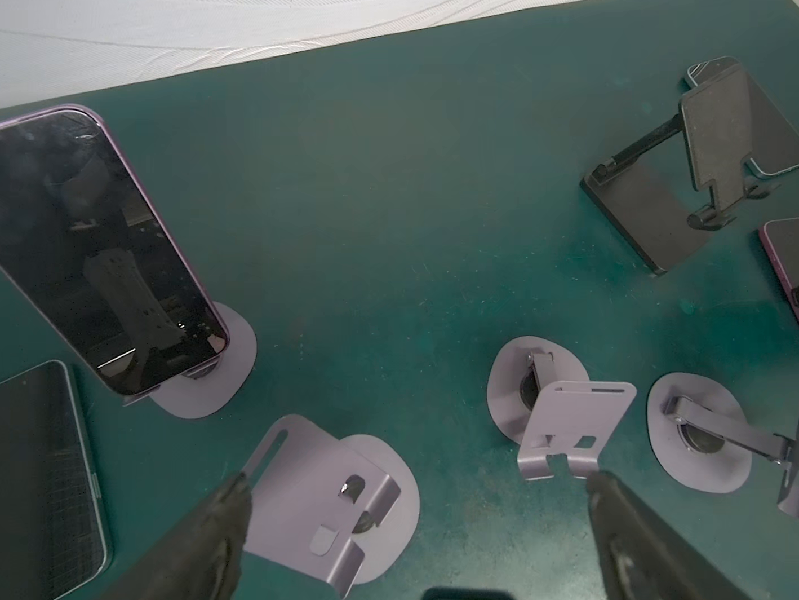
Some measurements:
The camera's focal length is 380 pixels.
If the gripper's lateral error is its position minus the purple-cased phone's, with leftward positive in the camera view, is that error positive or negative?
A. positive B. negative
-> B.
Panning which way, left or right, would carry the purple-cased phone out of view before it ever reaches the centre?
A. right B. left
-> A.
